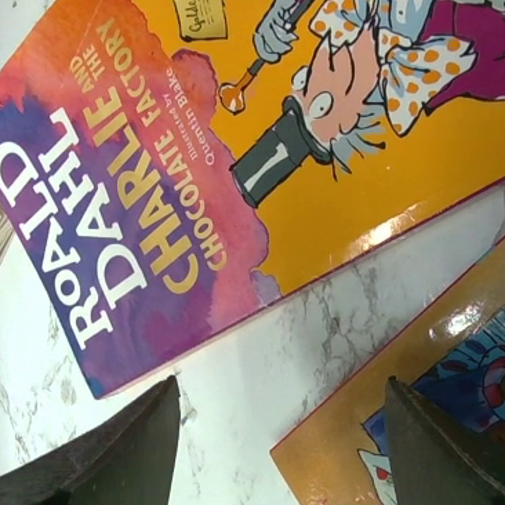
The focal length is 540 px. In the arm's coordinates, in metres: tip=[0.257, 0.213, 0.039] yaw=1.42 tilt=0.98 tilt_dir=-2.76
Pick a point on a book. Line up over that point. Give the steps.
Book: pixel (188, 157)
Where the gripper would land: (334, 379)
Offset right in the picture ≈ -0.042 m
Offset up in the picture ≈ 0.071 m
Picture right, in the arm's axes = (cos(yaw), sin(yaw)) = (cos(1.42), sin(1.42)) = (0.150, 0.989)
Picture up, in the arm's axes = (-sin(yaw), cos(yaw)) = (-0.989, 0.150)
Move = offset right × picture right + offset up × picture up = -0.042 × (0.150, 0.989) + 0.071 × (-0.989, 0.150) = (-0.077, -0.031) m
Target = tip + move = (0.257, 0.213) + (-0.077, -0.031) = (0.180, 0.182) m
Length of the move = √((-0.077)² + (-0.031)²) = 0.083 m
Lined up already (within 0.02 m)? 0.083 ≥ 0.02, so no
